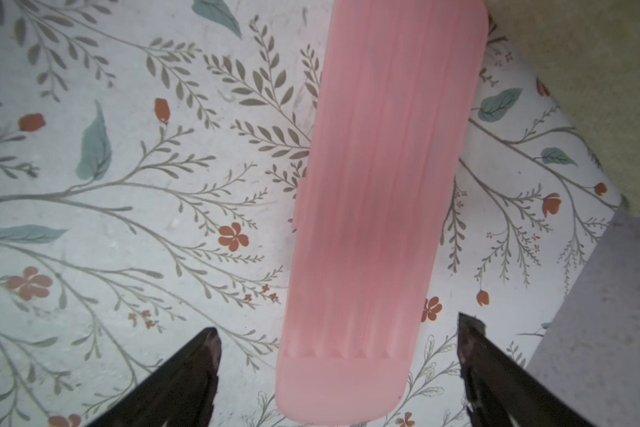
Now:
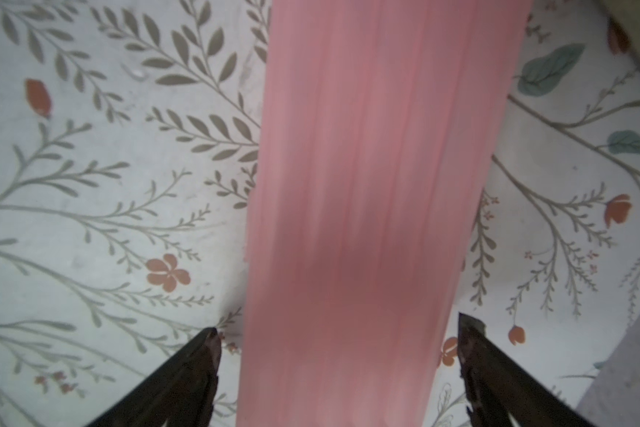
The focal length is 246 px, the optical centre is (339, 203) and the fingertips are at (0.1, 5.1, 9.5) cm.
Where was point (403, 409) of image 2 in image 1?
[399, 344]
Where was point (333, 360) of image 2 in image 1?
[347, 310]
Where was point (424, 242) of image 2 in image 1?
[414, 221]
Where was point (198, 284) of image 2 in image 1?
[254, 246]
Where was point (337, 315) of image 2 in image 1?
[352, 274]
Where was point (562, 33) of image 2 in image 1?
[506, 81]
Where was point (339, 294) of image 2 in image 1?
[354, 258]
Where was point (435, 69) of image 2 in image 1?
[423, 102]
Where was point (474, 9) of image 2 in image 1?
[448, 64]
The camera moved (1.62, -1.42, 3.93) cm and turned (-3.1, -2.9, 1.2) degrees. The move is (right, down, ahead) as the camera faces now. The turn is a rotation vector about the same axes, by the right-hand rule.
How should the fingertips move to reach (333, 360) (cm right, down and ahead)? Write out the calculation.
Same point in image 1: (347, 310)
Lens distortion: small
With the camera's turn undone = (347, 310) rotated by (3.1, 2.9, -1.2) degrees = (361, 295)
Parallax in y = 295 - 360 = -65 px
Pixels from centre = 295 - 203 = 92 px
Depth = (focal length · move down - pixels from centre · move ahead) / parallax = (246 · (-1.42) - 92 · 3.93) / (-65) = (-349.32 - 361.56) / (-65) = -710.88 / (-65) = 10.9 cm
Right of the camera ≈ -0.3 cm
Down from the camera ≈ 6.5 cm
Offset = (right, down, depth) - fingertips = (-0.3, 6.5, 10.9) - (0.1, 5.1, 9.5) = (-0.4, 1.4, 1.4) cm
Would closing now pinch that exact spot? no
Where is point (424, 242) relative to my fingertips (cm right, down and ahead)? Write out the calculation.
Same point in image 1: (414, 221)
Lens distortion: small
With the camera's turn undone = (414, 221) rotated by (3.1, 2.9, -1.2) degrees = (428, 206)
Parallax in y = 206 - 242 = -36 px
Pixels from centre = 206 - 203 = 3 px
Depth = (focal length · move down - pixels from centre · move ahead) / parallax = (246 · (-1.42) - 3 · 3.93) / (-36) = (-349.32 - 11.79) / (-36) = -361.11 / (-36) = 10.0 cm
Right of the camera = (x - centre x) · depth / focal length = (424 - 339) · 10.0 / 246 = 3.5 cm
Down from the camera = (y - centre y) · depth / focal length = (242 - 203) · 10.0 / 246 = 1.6 cm
Offset = (right, down, depth) - fingertips = (3.5, 1.6, 10.0) - (0.1, 5.1, 9.5) = (3.4, -3.5, 0.5) cm
Would closing now pinch that exact spot? no
